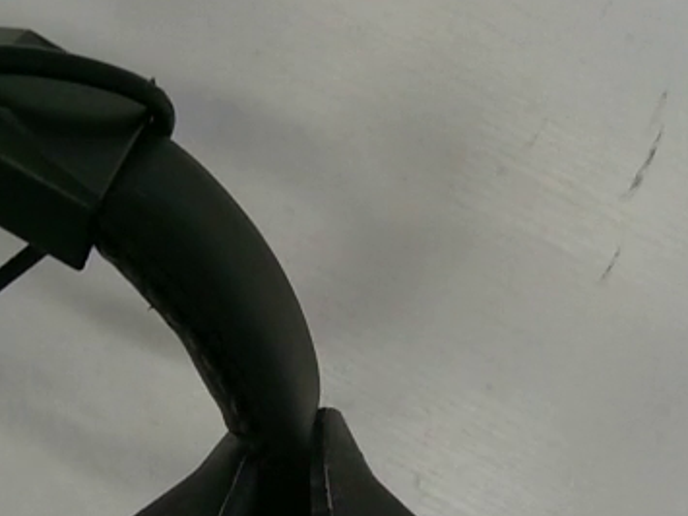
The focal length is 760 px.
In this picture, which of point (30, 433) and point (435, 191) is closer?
point (435, 191)

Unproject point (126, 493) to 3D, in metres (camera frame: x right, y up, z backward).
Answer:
(-0.091, -0.098, -0.306)

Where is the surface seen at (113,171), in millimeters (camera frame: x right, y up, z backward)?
(-28, 10, -91)

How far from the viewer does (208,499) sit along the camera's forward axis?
98 mm

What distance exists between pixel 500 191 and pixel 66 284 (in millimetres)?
169

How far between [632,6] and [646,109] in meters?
0.034

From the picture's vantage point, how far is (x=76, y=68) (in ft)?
0.312

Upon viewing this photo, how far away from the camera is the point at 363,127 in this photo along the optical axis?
0.908 feet

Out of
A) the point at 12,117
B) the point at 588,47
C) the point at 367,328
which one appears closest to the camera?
the point at 12,117

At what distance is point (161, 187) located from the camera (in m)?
0.096

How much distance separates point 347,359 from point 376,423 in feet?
0.092

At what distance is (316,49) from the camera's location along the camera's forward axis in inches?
10.79

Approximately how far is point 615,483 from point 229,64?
0.214m

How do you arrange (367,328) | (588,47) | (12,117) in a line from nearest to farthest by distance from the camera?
(12,117) < (588,47) < (367,328)

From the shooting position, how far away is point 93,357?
0.298 m

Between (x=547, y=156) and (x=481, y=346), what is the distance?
0.237 feet

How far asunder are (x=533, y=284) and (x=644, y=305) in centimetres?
4.1

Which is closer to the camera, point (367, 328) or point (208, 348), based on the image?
point (208, 348)

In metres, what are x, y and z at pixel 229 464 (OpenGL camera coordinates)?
(-0.018, -0.032, -0.114)

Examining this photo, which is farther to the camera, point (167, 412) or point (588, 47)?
point (167, 412)

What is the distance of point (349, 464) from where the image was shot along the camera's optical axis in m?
0.117

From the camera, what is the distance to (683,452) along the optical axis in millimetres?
284

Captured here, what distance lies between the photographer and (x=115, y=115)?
0.098 m
